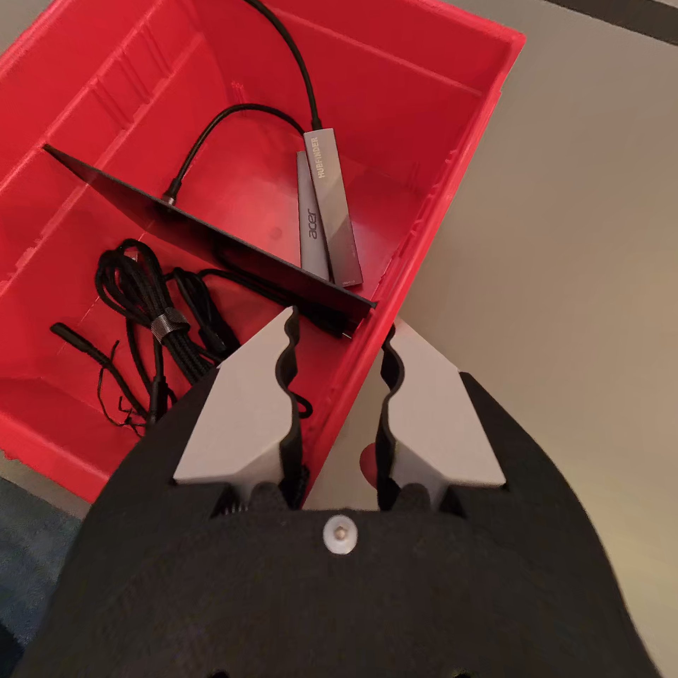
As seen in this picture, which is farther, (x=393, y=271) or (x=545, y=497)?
(x=393, y=271)

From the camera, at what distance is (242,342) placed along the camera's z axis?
0.205 m

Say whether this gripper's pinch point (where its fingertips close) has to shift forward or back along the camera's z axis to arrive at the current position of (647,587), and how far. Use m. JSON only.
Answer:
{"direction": "forward", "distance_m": 0.025}

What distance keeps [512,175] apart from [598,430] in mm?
207

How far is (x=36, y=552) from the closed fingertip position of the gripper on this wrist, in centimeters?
30.3

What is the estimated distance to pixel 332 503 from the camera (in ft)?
0.617

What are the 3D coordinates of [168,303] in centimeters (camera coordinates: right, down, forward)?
(-10.9, -2.3, 18.1)

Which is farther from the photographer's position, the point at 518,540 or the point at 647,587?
the point at 647,587

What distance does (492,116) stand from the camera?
250 millimetres

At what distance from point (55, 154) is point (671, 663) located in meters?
0.457

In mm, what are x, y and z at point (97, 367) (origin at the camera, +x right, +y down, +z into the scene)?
(-170, 20, 201)

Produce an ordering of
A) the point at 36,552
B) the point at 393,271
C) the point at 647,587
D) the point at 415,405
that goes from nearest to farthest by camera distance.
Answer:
the point at 415,405 < the point at 393,271 < the point at 647,587 < the point at 36,552

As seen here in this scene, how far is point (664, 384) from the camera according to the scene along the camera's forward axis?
203 mm

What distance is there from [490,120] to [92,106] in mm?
294

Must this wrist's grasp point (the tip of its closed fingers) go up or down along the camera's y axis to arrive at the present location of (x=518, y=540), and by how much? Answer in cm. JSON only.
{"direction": "down", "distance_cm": 5.2}

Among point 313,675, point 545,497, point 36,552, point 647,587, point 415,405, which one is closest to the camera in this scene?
point 313,675

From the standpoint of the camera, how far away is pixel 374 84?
0.177m

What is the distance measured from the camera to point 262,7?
16.2cm

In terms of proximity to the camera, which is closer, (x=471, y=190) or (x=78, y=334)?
(x=78, y=334)

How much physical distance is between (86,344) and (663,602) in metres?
0.405

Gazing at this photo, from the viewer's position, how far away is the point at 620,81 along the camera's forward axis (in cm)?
25.7

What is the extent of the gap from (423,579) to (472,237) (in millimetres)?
236

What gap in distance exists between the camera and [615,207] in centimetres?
23.2

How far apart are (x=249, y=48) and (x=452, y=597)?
0.956 ft

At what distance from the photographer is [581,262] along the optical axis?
22.2 centimetres

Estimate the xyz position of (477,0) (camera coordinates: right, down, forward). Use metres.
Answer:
(0.135, -0.328, 0.276)

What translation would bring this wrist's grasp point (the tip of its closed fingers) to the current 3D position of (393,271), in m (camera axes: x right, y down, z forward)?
(0.029, -0.022, 0.002)
